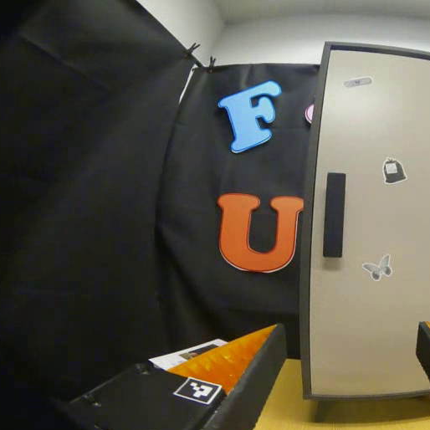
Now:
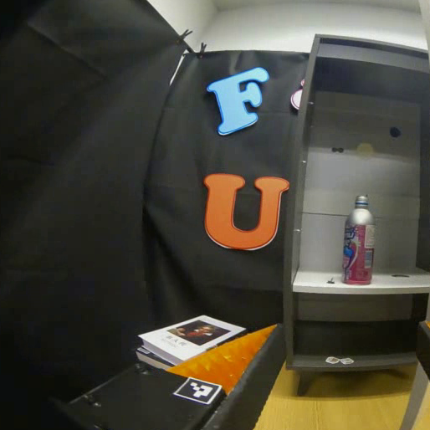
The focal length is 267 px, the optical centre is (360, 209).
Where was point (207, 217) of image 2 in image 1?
[222, 239]
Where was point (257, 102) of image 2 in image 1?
[270, 118]
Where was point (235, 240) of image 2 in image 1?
[251, 262]
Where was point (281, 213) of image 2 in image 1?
[298, 234]
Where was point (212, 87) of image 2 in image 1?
[223, 102]
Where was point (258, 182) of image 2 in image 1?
[274, 202]
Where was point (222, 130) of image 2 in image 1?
[235, 148]
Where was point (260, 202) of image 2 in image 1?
[276, 222]
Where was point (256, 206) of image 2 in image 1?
[272, 227]
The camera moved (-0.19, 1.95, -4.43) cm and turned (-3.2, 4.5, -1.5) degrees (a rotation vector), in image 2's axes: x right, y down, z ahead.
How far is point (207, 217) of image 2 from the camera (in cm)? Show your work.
Same point in image 1: (222, 239)
Lens distortion: too large to triangulate
Depth ≈ 82.5 cm
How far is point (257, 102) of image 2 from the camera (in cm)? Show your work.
Same point in image 1: (270, 118)
Lens distortion: too large to triangulate
Depth ≈ 94.7 cm
